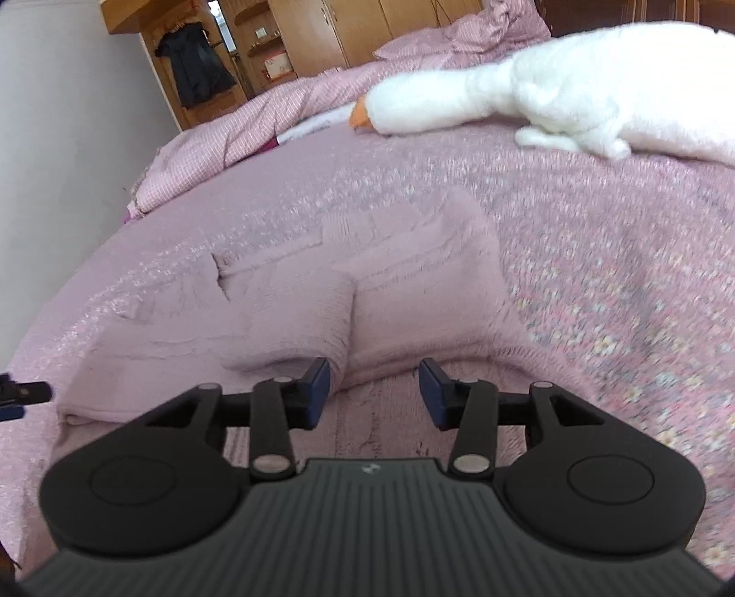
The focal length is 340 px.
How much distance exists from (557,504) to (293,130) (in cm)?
113.3

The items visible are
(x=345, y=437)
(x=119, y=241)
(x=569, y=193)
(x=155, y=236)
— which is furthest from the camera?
(x=119, y=241)

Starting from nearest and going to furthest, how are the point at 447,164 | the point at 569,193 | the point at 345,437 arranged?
the point at 345,437, the point at 569,193, the point at 447,164

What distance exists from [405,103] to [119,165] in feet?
8.616

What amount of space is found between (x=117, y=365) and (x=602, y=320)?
42.5 centimetres

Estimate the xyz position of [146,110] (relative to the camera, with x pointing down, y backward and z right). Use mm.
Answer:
(-1658, -2401, -2154)

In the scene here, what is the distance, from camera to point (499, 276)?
0.661 ft

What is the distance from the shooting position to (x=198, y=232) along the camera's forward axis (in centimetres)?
53.3

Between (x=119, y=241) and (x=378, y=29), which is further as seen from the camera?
(x=378, y=29)

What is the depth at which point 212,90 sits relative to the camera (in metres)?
2.491

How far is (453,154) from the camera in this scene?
41.4 centimetres

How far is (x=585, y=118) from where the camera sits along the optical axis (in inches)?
11.88

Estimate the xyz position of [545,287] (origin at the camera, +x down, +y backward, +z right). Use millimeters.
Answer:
(2, -198, 109)

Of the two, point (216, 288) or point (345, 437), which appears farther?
point (216, 288)

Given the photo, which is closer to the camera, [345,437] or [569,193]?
[345,437]

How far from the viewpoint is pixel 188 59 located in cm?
225.8

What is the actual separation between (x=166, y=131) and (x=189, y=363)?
137.35 inches

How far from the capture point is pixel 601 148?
300 millimetres

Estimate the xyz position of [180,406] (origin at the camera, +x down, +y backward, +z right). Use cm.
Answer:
(3.2, -7.6, -5.1)

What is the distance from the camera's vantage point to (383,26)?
82.25 inches

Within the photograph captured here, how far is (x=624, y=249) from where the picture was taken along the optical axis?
0.197 metres

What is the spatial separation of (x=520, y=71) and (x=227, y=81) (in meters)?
3.083

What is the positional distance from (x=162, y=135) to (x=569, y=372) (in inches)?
142.60
